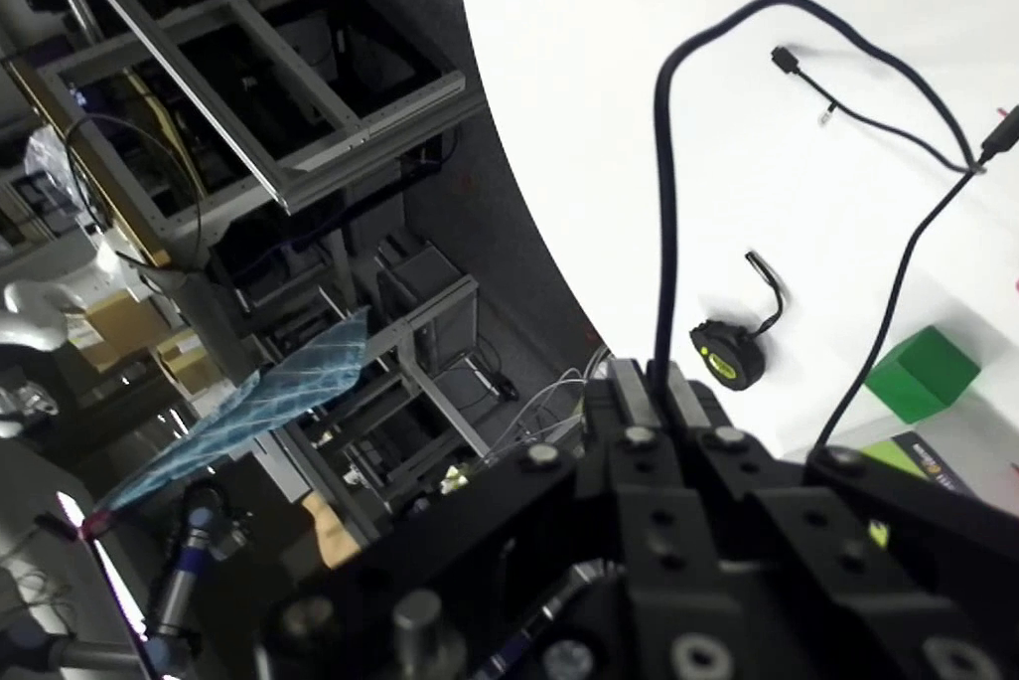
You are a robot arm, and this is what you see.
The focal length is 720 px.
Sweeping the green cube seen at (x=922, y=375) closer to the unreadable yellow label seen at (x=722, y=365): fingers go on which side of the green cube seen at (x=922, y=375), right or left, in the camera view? Right.
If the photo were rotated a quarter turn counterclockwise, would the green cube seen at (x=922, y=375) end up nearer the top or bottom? Top.
